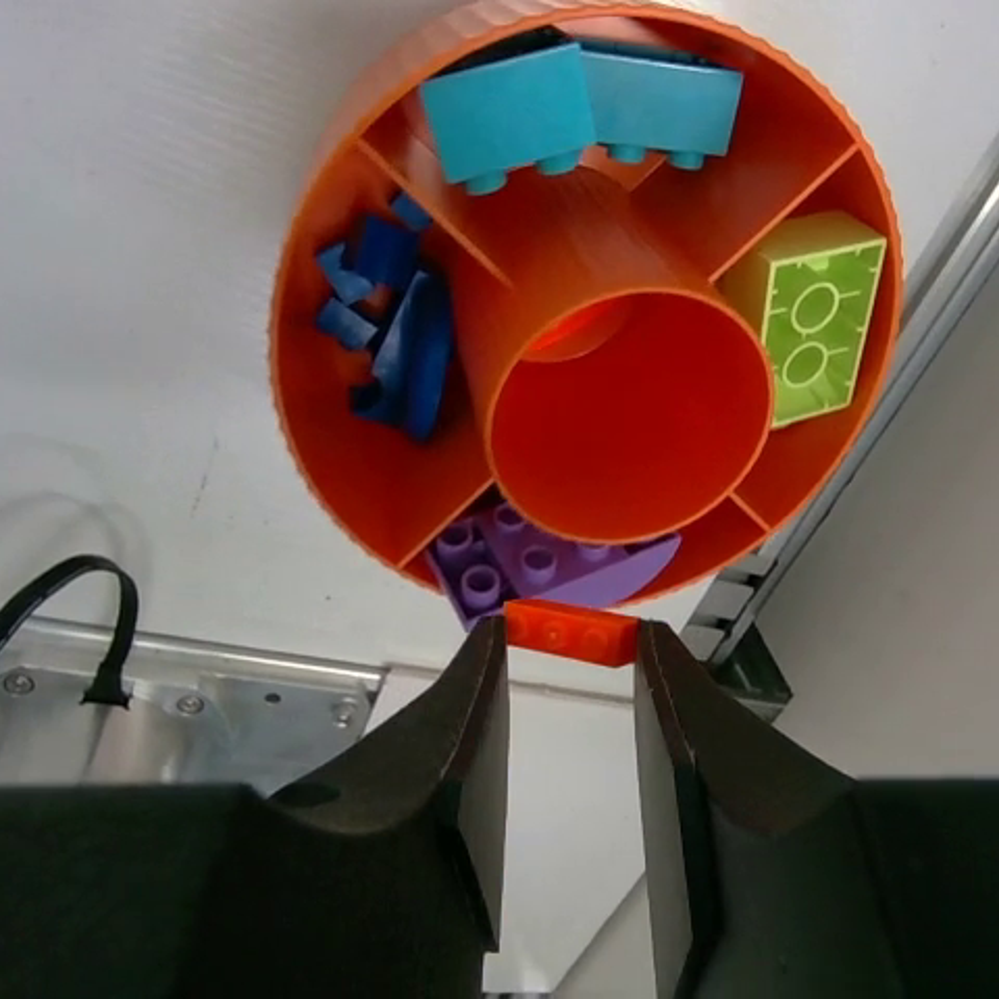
Q1. Report the longest visible dimension of the blue lego at column 506, row 113.
A1. 0.031 metres

Q2. Tell which is farther away: the blue lego at column 506, row 113 or the yellow-green lego at column 804, row 290.
A2. the yellow-green lego

